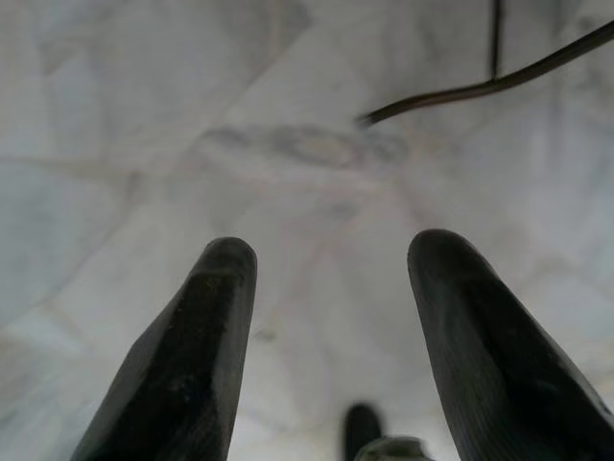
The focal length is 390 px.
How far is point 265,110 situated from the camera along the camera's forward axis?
0.810 meters

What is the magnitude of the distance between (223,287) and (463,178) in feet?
2.543

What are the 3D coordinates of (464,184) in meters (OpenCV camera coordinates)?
(0.307, -0.089, 0.765)

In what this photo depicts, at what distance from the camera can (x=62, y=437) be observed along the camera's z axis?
624 millimetres

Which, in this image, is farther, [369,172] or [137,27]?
[137,27]

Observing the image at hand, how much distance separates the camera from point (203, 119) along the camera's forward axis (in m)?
0.810

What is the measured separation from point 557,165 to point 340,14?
56.3 centimetres

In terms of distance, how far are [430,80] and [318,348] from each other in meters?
0.591

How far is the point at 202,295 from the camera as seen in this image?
70mm

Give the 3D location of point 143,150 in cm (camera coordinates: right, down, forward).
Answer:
(-33.9, -16.5, 80.4)

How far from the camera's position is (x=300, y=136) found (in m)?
0.788

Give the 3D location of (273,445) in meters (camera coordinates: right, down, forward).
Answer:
(-0.053, 0.334, 0.607)

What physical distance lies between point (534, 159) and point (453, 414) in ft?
2.821

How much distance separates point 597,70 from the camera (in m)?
0.836

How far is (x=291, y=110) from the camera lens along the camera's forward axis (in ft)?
2.649

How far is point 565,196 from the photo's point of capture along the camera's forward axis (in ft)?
2.542

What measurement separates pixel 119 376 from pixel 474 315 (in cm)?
6.3

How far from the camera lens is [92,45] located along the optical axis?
0.843m

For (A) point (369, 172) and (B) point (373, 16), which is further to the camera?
(B) point (373, 16)

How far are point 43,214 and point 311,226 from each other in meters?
0.557
